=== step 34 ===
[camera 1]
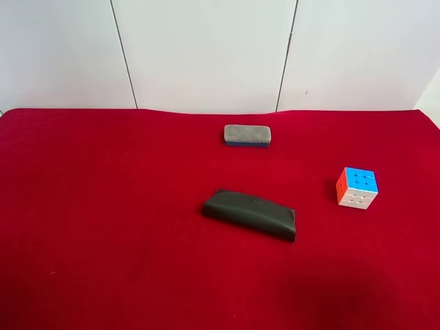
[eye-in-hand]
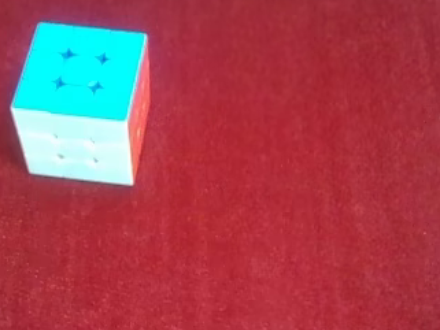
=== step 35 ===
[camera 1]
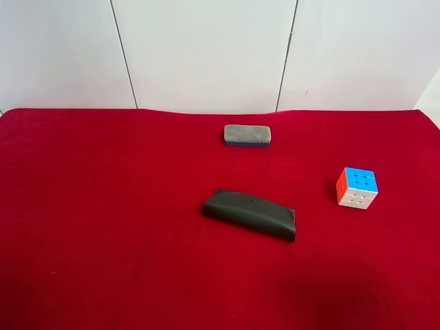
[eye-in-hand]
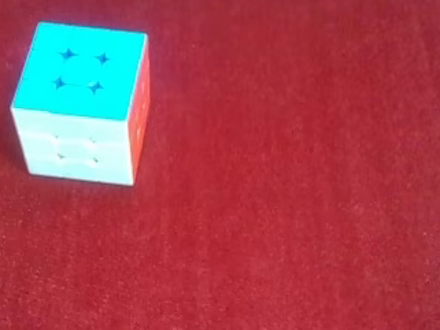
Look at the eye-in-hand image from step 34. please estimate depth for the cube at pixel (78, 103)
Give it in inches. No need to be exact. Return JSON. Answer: {"result_in": 15}
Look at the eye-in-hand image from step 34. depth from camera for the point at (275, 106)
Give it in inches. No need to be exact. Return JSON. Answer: {"result_in": 18}
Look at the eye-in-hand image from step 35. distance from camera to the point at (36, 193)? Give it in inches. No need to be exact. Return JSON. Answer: {"result_in": 16}
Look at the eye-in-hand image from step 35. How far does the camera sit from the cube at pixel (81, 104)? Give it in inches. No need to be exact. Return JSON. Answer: {"result_in": 15}
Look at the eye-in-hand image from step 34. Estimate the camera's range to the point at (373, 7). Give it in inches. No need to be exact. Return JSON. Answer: {"result_in": 20}
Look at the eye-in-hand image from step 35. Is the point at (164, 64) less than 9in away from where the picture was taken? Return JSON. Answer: {"result": false}
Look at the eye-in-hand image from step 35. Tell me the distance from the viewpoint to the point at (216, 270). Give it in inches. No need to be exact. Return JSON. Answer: {"result_in": 16}
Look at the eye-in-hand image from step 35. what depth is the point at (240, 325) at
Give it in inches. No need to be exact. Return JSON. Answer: {"result_in": 15}
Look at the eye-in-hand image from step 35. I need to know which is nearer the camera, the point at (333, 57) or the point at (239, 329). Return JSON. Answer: {"result": "point at (239, 329)"}
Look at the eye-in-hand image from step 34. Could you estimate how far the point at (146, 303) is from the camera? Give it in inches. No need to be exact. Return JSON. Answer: {"result_in": 15}
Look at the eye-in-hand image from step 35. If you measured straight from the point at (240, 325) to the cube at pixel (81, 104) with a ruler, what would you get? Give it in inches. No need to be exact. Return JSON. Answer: {"result_in": 5}
